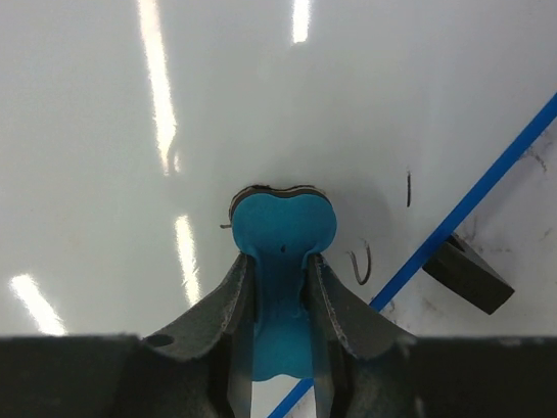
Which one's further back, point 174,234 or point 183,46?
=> Point 174,234
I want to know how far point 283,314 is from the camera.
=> Approximately 141 mm
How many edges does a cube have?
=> A cube has 12 edges.
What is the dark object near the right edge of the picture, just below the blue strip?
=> It is a small black rectangular block.
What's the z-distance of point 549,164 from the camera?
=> Approximately 154 mm
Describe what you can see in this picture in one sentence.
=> Your dark gripper fingers are around a teal object with rounded ends in front of a glossy white board that has a blue edge and a few dark marks, with a black block just beyond the edge.
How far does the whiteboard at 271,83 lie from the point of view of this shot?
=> Approximately 151 mm
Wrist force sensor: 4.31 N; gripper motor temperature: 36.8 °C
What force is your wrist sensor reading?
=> 4.31 N
